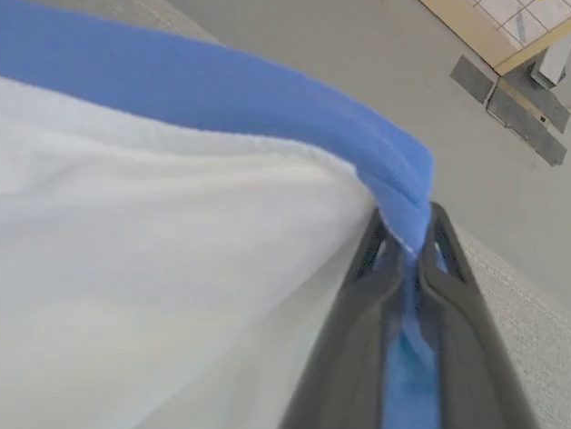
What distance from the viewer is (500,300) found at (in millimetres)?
231

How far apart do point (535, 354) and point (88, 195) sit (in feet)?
0.717

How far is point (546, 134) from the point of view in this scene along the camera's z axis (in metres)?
0.694

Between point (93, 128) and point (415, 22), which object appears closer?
point (93, 128)

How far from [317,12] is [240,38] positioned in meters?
0.123

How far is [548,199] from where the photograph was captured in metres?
0.679

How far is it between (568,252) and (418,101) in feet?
1.176

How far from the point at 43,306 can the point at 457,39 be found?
703 mm

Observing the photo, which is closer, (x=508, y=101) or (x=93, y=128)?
(x=93, y=128)

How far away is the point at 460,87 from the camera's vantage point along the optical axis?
0.666 m

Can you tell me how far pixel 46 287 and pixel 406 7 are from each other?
670 millimetres

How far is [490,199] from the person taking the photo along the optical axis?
2.134 feet

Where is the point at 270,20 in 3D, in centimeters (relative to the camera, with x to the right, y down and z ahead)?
(-2.2, -26.3, 60.9)

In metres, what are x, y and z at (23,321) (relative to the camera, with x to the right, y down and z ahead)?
(-0.069, 0.028, 0.142)

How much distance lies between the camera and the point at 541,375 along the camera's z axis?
22.0 cm

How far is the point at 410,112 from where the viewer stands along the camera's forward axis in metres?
0.637

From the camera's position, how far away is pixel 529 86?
69.5cm

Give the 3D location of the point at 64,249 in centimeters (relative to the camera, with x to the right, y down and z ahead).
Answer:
(-5.9, 0.9, 14.1)

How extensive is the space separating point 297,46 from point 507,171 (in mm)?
379

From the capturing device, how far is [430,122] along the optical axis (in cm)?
64.4
